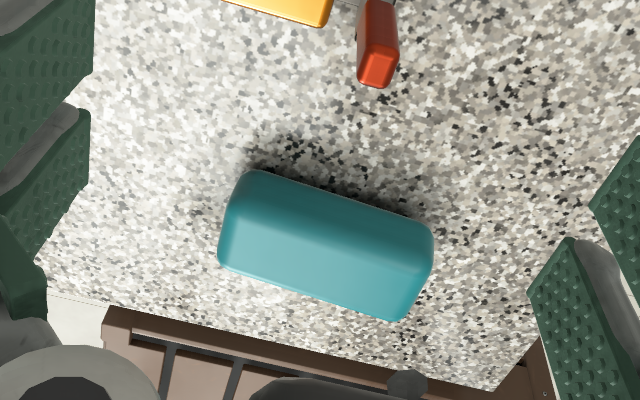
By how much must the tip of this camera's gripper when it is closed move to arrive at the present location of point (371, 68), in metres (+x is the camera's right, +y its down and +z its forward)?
(0.014, -0.040, 0.092)

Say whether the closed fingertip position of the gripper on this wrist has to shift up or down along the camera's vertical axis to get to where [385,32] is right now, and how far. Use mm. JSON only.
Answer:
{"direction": "up", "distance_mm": 55}

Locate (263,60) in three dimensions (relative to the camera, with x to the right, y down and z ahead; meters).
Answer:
(-0.038, -0.093, 0.401)

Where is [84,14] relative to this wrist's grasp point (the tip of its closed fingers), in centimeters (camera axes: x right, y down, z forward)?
(-4.9, -2.5, -2.3)

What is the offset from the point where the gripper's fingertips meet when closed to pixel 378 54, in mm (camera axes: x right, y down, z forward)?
(16, -45, 89)

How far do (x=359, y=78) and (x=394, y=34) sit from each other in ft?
0.075

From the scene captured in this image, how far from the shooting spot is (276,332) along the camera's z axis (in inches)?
22.93

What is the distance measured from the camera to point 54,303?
194.6cm

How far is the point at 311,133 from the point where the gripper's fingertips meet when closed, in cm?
30.2

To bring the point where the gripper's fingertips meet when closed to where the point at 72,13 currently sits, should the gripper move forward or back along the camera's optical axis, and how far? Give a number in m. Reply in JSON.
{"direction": "back", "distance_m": 0.028}

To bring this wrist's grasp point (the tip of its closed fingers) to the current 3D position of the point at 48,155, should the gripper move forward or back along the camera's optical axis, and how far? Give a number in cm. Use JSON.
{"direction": "back", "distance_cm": 1.8}

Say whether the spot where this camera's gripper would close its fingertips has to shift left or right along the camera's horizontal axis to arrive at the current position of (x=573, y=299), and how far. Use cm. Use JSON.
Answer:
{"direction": "right", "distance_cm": 5.1}

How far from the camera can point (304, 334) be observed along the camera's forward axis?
581mm

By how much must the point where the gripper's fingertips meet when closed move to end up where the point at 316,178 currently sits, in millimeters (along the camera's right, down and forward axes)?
(-8, -7, 325)

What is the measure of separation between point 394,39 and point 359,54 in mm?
15

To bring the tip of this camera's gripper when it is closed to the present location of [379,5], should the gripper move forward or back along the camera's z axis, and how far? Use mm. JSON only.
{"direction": "forward", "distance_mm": 117}

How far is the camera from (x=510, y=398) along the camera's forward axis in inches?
26.17

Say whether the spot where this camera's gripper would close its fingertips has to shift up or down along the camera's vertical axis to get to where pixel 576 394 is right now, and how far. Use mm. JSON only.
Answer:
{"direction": "down", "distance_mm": 50}

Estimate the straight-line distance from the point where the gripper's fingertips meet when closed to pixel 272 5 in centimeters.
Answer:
19.3

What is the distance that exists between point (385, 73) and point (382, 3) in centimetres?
4.4
